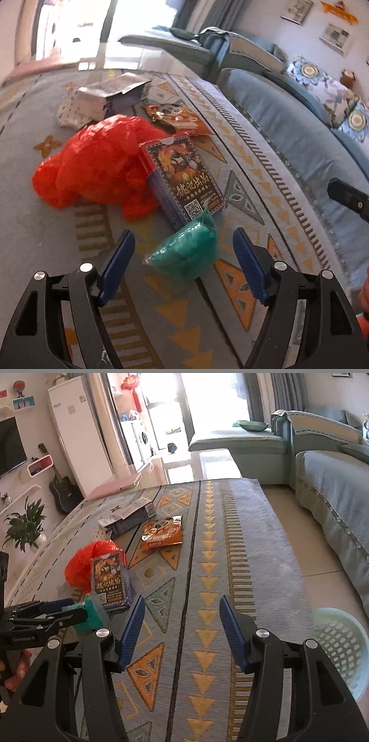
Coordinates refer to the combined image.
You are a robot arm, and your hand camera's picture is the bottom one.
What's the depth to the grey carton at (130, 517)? roughly 37.2 centimeters
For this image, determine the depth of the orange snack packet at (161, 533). roughly 33.0 centimeters
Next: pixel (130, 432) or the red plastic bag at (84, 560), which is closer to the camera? the red plastic bag at (84, 560)
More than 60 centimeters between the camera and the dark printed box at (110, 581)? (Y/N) N
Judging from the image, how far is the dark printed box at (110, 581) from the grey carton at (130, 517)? roughly 18.3 centimeters
